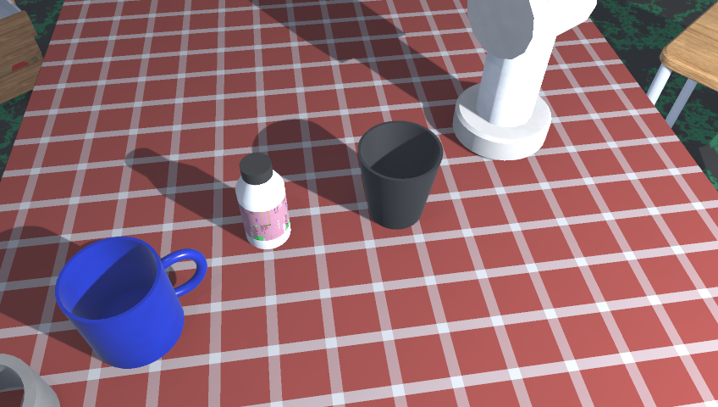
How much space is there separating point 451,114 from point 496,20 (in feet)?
0.595

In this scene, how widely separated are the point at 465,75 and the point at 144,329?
1.748 feet

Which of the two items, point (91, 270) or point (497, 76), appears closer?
point (91, 270)

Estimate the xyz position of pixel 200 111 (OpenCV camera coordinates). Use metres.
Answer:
(-0.206, -0.119, 0.735)

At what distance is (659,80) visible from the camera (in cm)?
132.3

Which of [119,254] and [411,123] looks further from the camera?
[411,123]

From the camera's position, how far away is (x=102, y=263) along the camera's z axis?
0.511 m

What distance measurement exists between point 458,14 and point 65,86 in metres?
0.582

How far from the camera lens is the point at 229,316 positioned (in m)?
0.543

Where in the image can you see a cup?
[398, 160]

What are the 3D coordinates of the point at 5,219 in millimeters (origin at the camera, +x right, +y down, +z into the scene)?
(-387, 17, 619)

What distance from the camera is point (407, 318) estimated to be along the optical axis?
54.3cm

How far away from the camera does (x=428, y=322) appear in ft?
1.772

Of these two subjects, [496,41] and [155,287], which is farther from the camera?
[496,41]

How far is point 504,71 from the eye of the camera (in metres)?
0.612

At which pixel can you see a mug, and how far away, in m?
(118, 288), 0.545 m

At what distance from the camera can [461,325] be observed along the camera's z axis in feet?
1.767

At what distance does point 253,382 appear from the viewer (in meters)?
0.501

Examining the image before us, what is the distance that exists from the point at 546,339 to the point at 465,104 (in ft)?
0.985
